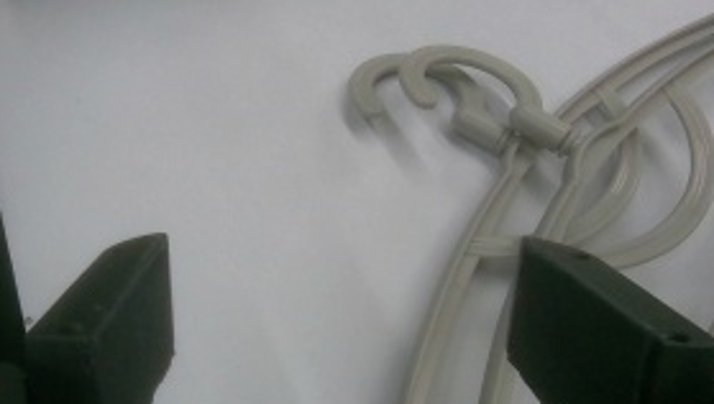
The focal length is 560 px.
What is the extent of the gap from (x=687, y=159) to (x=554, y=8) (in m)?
0.113

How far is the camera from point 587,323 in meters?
0.085

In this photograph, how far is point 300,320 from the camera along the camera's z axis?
21.3 cm

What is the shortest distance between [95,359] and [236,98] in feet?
0.748

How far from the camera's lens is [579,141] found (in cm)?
26.8

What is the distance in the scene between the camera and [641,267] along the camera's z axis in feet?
0.786

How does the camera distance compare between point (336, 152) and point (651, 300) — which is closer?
point (651, 300)

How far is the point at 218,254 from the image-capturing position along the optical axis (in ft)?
0.744

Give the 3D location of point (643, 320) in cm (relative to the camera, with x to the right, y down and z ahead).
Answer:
(3.7, 1.6, 7.7)

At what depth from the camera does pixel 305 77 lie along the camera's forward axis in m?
0.289

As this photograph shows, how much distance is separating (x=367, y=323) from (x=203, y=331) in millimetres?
63

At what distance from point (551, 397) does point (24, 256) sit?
0.213 meters

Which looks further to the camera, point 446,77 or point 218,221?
point 446,77

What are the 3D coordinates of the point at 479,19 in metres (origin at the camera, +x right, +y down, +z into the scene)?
(0.066, -0.101, 0.323)

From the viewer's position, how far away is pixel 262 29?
1.010 feet

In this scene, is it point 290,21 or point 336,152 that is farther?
point 290,21

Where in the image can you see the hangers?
[566, 177]

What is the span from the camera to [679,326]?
76 millimetres
